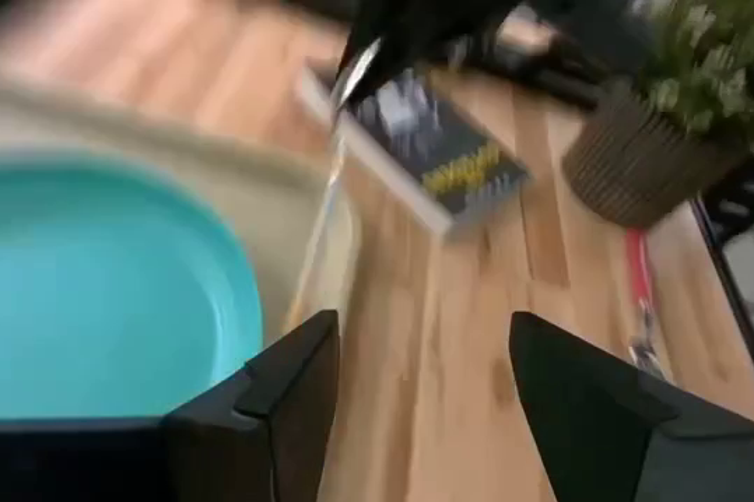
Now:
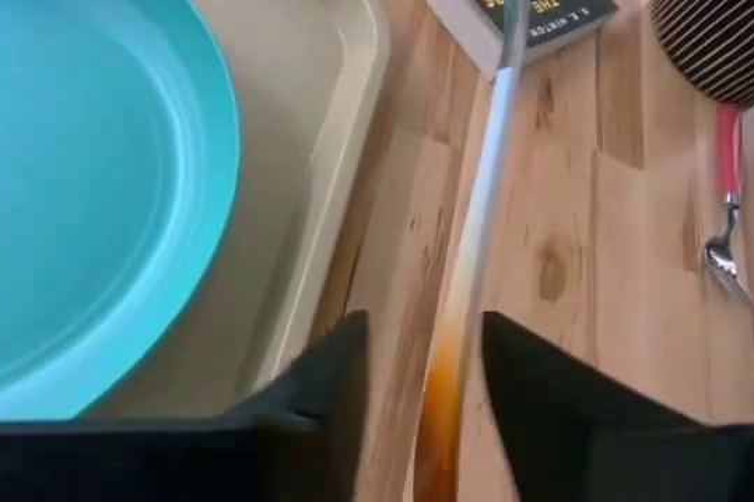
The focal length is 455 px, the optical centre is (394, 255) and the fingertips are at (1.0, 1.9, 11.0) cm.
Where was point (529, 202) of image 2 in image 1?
[479, 330]
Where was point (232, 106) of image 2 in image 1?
[253, 281]
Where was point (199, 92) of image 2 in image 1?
[229, 279]
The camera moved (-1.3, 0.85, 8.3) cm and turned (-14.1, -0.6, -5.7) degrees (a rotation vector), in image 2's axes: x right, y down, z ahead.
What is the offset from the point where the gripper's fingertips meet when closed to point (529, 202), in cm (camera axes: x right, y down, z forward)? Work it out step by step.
Same point in image 1: (479, 330)
Lens distortion: small
Corrected for the turn = (479, 330) rotated by (14.1, 0.6, 5.7) degrees = (481, 226)
Shift in x = 481 - 529 = -48 px
Pixels from centre = 481 - 394 = 87 px
Depth = (focal length * move right - pixels from centre * move ahead) / shift = (455 * (-1.3) - 87 * 8.3) / (-48) = (-591.5 - 722.1) / (-48) = -1313.6 / (-48) = 27.4 cm
Right of the camera = (x - centre x) * depth / focal length = (529 - 394) * 27.4 / 455 = 8.1 cm
Down from the camera = (y - centre y) * depth / focal length = (202 - 255) * 27.4 / 455 = -3.2 cm
Offset = (right, down, depth) - fingertips = (8.1, -3.2, 27.4) - (1.0, 1.9, 11.0) = (7.1, -5.1, 16.4) cm
Would closing now pinch that exact spot? no
